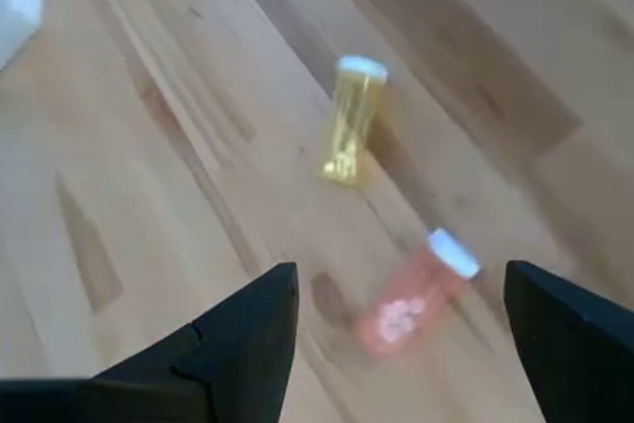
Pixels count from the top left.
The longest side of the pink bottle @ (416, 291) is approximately 0.07 m.
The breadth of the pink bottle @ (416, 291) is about 0.03 m.
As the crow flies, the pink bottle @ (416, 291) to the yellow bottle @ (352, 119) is 0.10 m.
